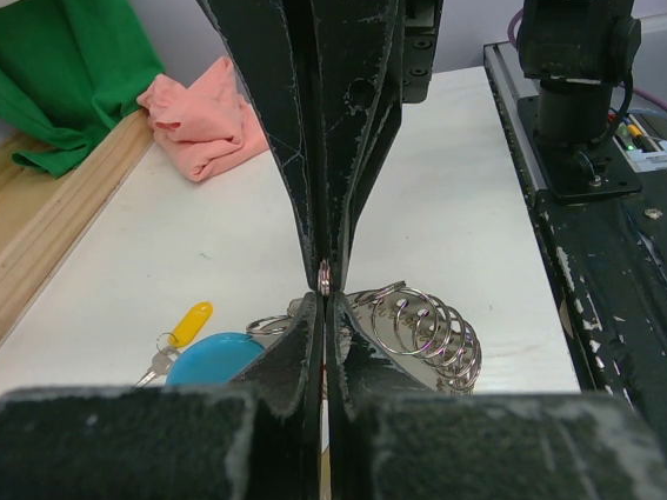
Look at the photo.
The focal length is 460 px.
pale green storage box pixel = Not in the image
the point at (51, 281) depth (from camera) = 48 centimetres
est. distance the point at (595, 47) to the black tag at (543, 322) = Not in this picture
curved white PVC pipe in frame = False
